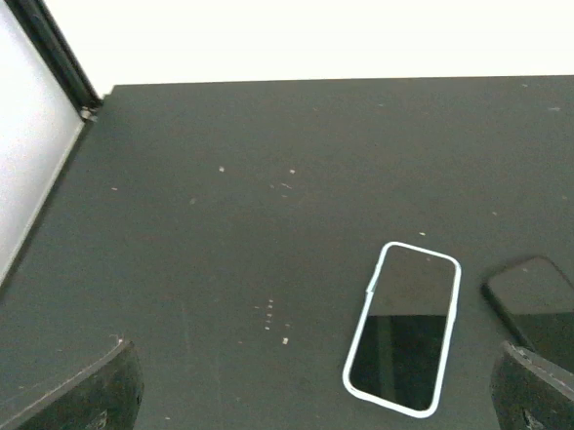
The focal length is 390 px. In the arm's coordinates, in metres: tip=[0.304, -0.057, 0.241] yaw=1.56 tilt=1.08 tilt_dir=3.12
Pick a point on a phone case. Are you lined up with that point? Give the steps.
Phone case: pixel (420, 251)
Going straight down, the gripper lands: below the image
Error right in the image ~ 0.102 m
Error up in the image ~ 0.181 m
Image right, in the arm's axes = (cos(yaw), sin(yaw)) = (cos(1.56), sin(1.56)) = (0.011, 1.000)
Image up, in the arm's axes = (-sin(yaw), cos(yaw)) = (-1.000, 0.011)
Move = error right * image right + error up * image up = 0.102 * (0.011, 1.000) + 0.181 * (-1.000, 0.011) = (-0.180, 0.104) m
Target = tip + move = (0.304, -0.057) + (-0.180, 0.104) = (0.124, 0.047) m
Distance to move = sqrt((-0.180)**2 + 0.104**2) = 0.208 m
Lined up (within 0.02 m)? 0.208 >= 0.02, so no
